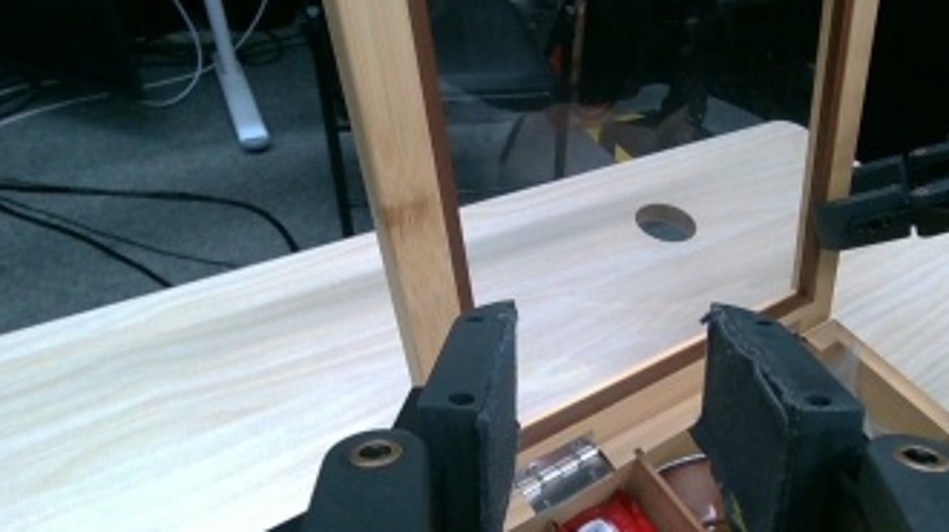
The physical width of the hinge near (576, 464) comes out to 1.8 cm.
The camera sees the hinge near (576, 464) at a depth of 25.4 cm.
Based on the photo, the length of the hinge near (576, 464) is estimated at 3.6 cm.
